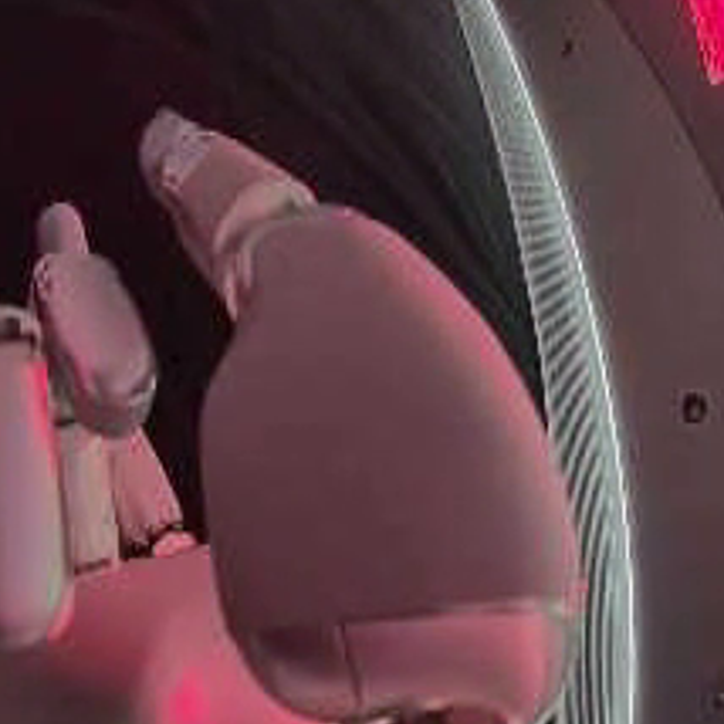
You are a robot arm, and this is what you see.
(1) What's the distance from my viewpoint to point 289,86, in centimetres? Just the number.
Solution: 102.3
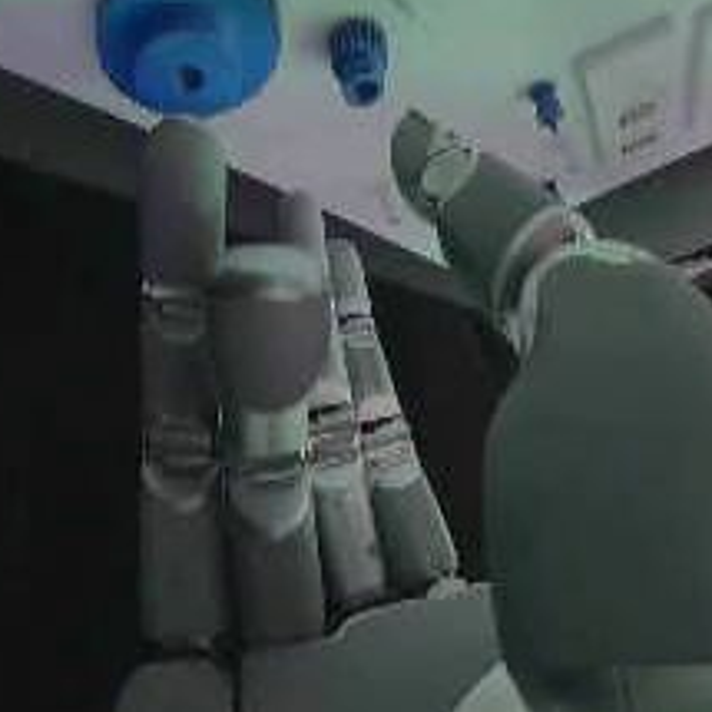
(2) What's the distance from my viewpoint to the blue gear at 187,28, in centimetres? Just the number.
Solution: 11.8
